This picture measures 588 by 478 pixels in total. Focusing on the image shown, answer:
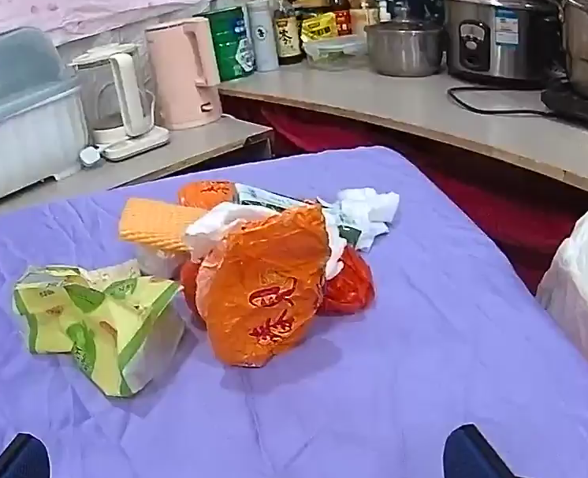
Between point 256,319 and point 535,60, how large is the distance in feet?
2.920

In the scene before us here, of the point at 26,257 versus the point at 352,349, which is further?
the point at 26,257

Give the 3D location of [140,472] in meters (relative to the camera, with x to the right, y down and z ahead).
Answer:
(-0.100, 0.154, 0.282)

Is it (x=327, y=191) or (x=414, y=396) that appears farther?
(x=327, y=191)

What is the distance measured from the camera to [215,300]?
30.7 centimetres

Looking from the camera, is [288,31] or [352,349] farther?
[288,31]

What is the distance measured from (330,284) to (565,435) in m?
0.219

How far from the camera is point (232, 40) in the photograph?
113.0 cm

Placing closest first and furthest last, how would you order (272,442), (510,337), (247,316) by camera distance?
(272,442) → (247,316) → (510,337)

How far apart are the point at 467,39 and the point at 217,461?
3.042 feet

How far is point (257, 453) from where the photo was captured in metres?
0.295

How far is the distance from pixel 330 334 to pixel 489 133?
46.4cm

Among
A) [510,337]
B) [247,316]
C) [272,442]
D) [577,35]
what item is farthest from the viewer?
[577,35]

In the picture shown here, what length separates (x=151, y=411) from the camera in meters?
0.328

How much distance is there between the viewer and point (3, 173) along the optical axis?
2.547 ft

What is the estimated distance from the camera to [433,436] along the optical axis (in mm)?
297

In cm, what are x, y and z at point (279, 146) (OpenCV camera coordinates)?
(-3.0, -20.3, 104.7)

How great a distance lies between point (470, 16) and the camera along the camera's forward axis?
34.71 inches

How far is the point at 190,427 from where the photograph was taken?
315 mm

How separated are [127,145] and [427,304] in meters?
0.715

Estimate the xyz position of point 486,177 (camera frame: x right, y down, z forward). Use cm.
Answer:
(32.1, -10.8, 76.1)

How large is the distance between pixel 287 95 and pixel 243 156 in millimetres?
157

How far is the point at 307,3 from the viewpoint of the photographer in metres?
1.294
